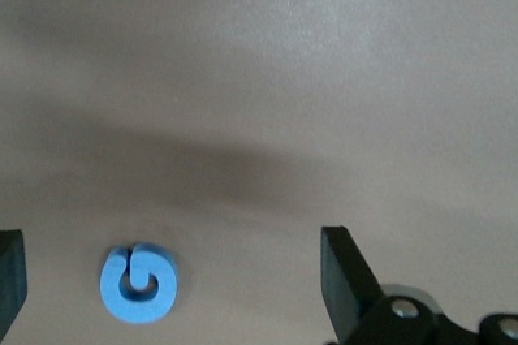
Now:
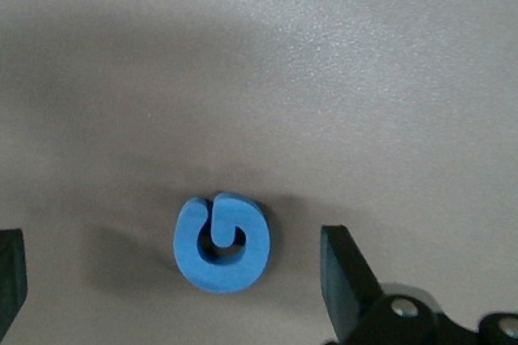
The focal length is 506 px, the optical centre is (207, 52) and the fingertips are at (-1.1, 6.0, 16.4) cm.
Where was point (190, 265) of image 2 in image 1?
[113, 302]
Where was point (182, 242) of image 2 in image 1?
[107, 285]
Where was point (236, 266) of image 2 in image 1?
[150, 303]
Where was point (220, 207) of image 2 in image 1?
[137, 258]
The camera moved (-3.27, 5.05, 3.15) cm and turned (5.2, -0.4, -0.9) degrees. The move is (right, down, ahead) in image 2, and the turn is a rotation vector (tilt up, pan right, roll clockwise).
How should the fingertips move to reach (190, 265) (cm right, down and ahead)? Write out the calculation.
Same point in image 1: (113, 302)
Lens distortion: small
With the camera's turn undone = (113, 302) rotated by (-5.2, 0.4, 0.9) degrees = (107, 360)
Shift in y = 360 − 265 = 95 px
Pixels from centre = 360 − 52 = 308 px
Depth = (focal length × move down − pixels from centre × move ahead) / shift = (506 × 5.05 − 308 × 3.15) / 95 = (2555.3 − 970.2) / 95 = 1585.1 / 95 = 16.7 cm
Right of the camera = (x − centre x) × depth / focal length = (190 − 207) × 16.7 / 506 = -0.6 cm
Down from the camera = (y − centre y) × depth / focal length = (265 − 52) × 16.7 / 506 = 7.0 cm
From the fingertips = (right, down, depth) − fingertips = (-0.6, 7.0, 16.7) − (-1.1, 6.0, 16.4) = (0.5, 1.0, 0.3) cm
Between the fingers? maybe
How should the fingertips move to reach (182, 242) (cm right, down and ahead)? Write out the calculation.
Same point in image 1: (107, 285)
Lens distortion: small
With the camera's turn undone = (107, 285) rotated by (-5.2, 0.4, 0.9) degrees = (102, 341)
Shift in y = 341 − 242 = 99 px
Pixels from centre = 341 − 52 = 289 px
Depth = (focal length × move down − pixels from centre × move ahead) / shift = (506 × 5.05 − 289 × 3.15) / 99 = (2555.3 − 910.35) / 99 = 1644.95 / 99 = 16.6 cm
Right of the camera = (x − centre x) × depth / focal length = (182 − 207) × 16.6 / 506 = -0.8 cm
Down from the camera = (y − centre y) × depth / focal length = (242 − 52) × 16.6 / 506 = 6.2 cm
From the fingertips = (right, down, depth) − fingertips = (-0.8, 6.2, 16.6) − (-1.1, 6.0, 16.4) = (0.3, 0.2, 0.2) cm
Between the fingers? yes
